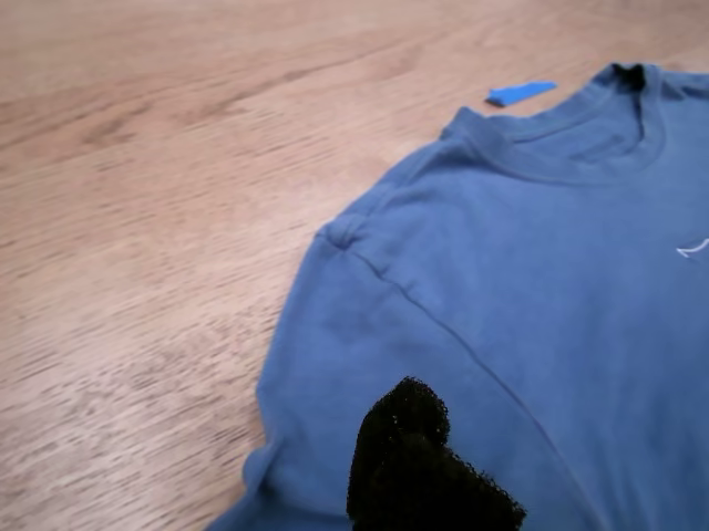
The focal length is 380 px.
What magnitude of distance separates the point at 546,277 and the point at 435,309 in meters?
0.065

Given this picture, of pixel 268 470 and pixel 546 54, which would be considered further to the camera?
pixel 546 54

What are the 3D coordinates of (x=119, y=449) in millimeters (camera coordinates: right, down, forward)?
(-89, 71, 146)

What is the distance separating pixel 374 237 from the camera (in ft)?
0.662

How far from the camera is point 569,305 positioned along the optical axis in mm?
193

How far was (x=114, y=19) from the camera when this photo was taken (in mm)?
311

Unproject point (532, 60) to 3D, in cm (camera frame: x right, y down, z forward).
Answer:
(14.8, -17.0, 32.8)

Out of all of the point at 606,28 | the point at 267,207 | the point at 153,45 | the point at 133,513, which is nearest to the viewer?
the point at 133,513

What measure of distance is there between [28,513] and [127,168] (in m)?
0.170

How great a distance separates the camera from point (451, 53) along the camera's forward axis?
32.4 cm

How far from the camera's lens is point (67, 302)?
6.94 inches

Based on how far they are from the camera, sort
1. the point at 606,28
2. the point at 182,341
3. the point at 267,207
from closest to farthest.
the point at 182,341 < the point at 267,207 < the point at 606,28

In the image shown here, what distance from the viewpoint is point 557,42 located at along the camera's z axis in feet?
1.142

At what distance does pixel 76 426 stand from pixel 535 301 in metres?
0.206

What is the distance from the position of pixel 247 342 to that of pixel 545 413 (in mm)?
131

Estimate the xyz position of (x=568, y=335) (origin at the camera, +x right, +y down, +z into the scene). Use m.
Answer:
(0.100, 0.035, 0.183)

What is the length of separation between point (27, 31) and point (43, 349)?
277 mm

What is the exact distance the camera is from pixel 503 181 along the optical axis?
23.9 centimetres

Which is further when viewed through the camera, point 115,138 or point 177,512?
point 115,138

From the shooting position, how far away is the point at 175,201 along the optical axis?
0.214 metres

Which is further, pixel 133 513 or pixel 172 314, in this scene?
pixel 172 314

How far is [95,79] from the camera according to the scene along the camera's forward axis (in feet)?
0.874

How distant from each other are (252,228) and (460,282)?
0.113 m
